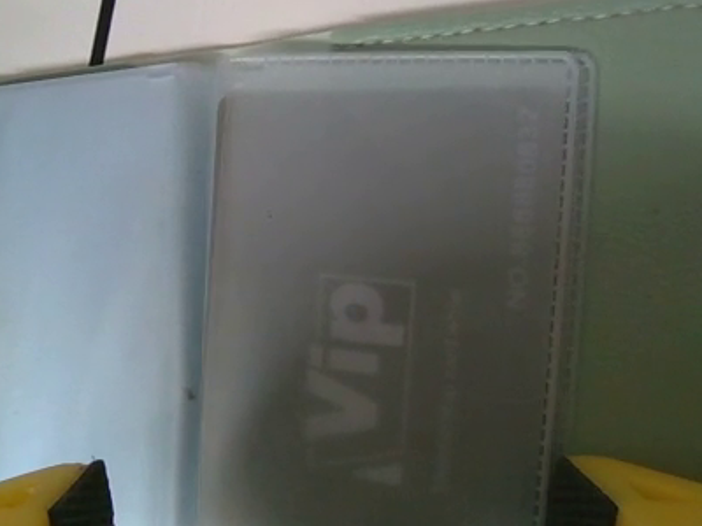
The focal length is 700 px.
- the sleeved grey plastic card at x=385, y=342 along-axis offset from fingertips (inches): 0.7
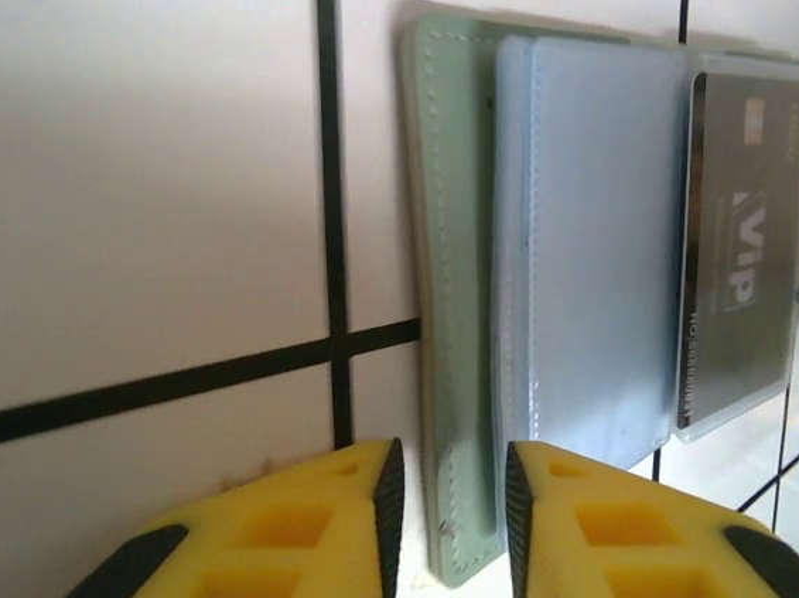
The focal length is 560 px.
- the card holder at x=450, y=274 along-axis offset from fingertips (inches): 0.6
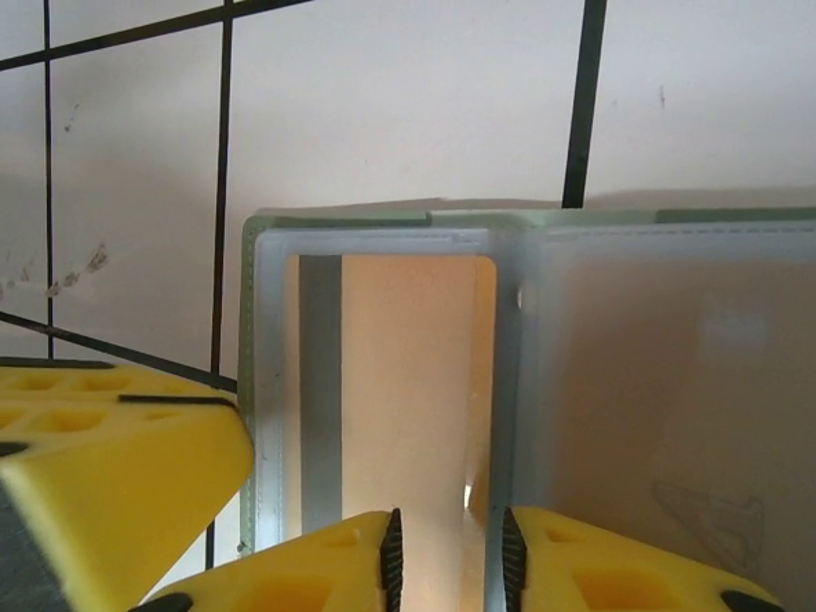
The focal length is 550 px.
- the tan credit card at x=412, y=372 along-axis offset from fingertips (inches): 1.0
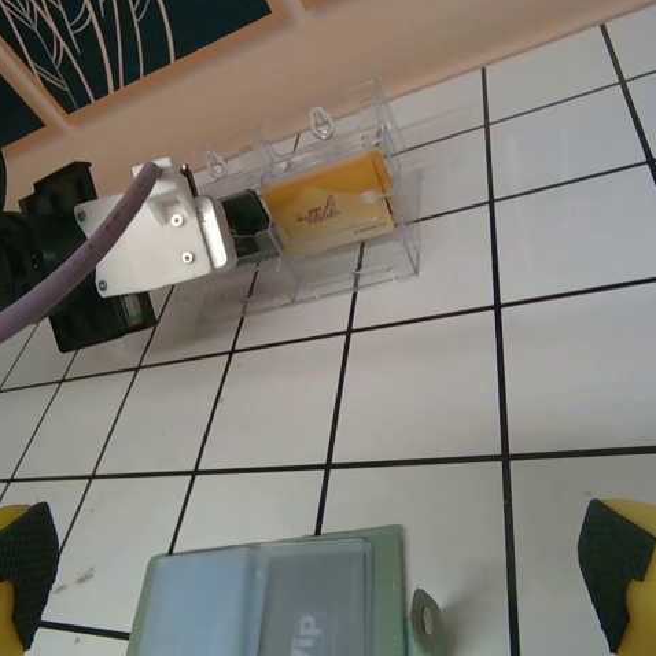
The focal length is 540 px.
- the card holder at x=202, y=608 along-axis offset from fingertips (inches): 4.9
